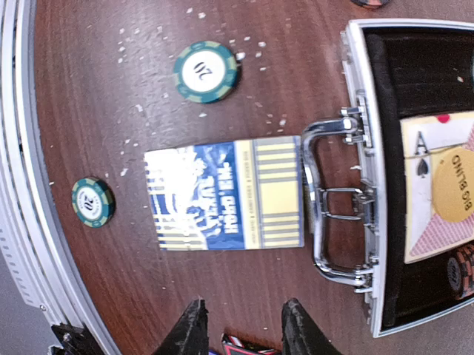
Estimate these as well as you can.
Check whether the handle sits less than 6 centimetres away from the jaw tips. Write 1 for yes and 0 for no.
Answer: 0
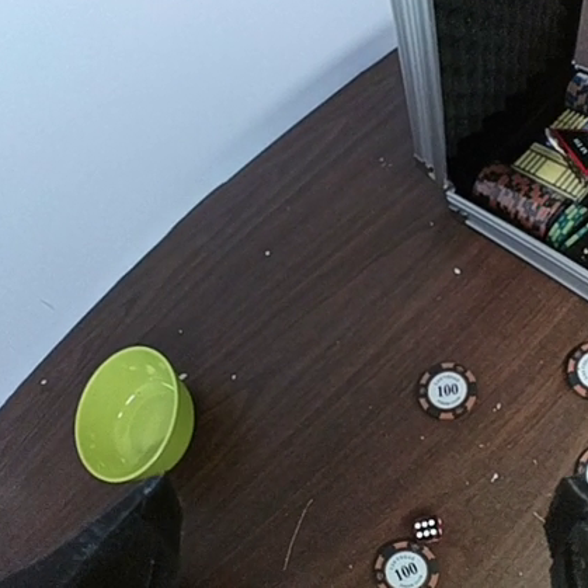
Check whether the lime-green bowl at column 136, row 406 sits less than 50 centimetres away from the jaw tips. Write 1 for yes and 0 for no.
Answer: 1
